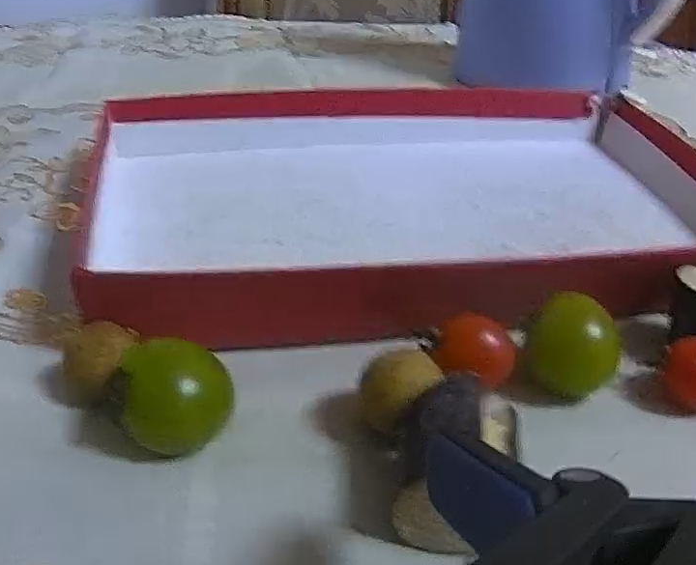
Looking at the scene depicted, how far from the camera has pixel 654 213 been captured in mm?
379

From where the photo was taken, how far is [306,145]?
0.411m

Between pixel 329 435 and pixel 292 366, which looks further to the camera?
pixel 292 366

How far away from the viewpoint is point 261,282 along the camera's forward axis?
0.237 metres

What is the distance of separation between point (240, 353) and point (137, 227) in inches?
4.02

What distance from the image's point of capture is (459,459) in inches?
4.77

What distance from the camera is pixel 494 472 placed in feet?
0.357

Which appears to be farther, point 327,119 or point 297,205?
point 327,119

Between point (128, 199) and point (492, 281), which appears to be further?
point (128, 199)

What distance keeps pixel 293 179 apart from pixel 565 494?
0.982ft

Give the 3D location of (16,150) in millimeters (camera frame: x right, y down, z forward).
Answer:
(-195, -80, 392)

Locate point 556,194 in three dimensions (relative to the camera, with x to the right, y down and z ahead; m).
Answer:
(0.117, -0.047, 0.389)

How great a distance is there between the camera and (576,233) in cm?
35.2

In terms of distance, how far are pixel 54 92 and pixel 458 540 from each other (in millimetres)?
454

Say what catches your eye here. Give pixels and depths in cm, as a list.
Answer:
- smooth round green tomato (179,395): 19.5 cm

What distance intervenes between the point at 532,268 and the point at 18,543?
192 millimetres

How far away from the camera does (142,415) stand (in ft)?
0.630

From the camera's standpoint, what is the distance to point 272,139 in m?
0.405
